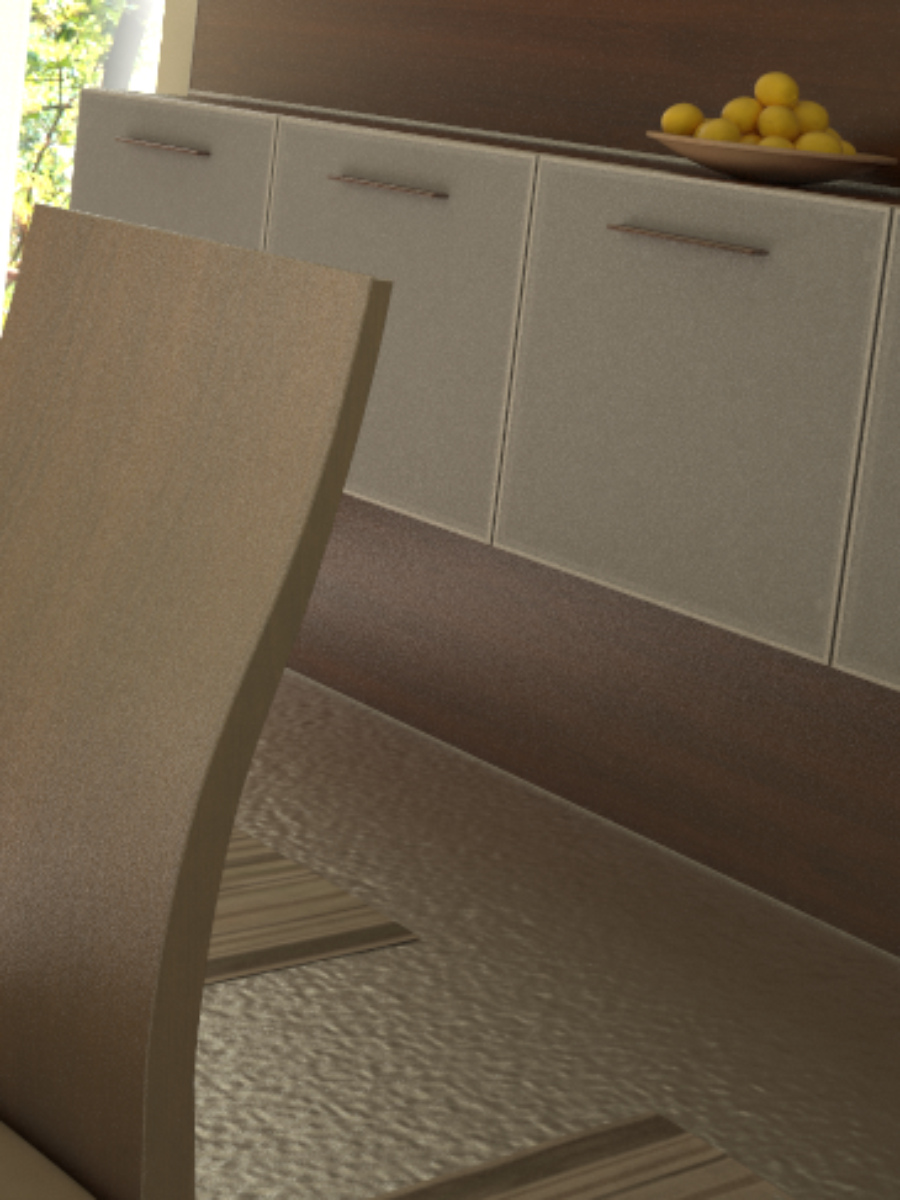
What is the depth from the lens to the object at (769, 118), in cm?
296.8
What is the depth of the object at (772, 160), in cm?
296.4
